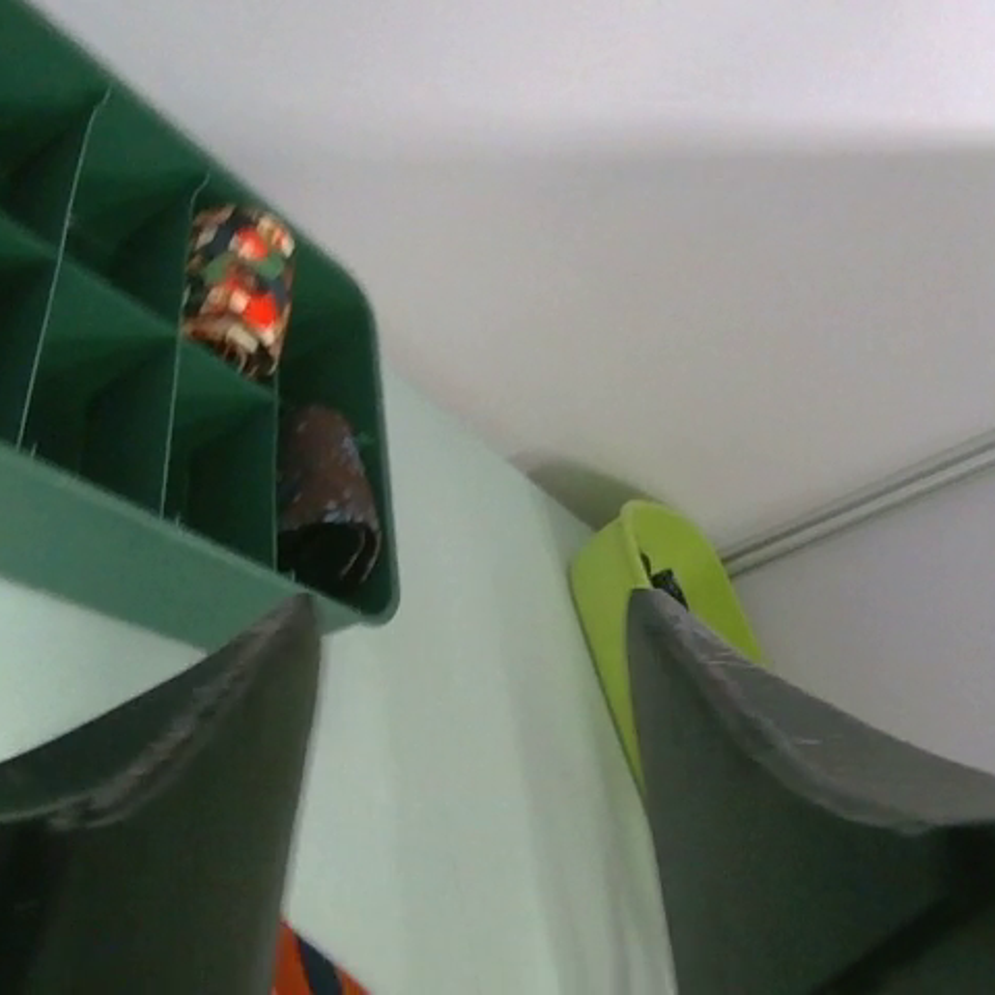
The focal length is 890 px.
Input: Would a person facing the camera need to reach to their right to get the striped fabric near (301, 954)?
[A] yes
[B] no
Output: A
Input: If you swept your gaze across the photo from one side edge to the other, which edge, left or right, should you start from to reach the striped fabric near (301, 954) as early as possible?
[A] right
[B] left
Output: B
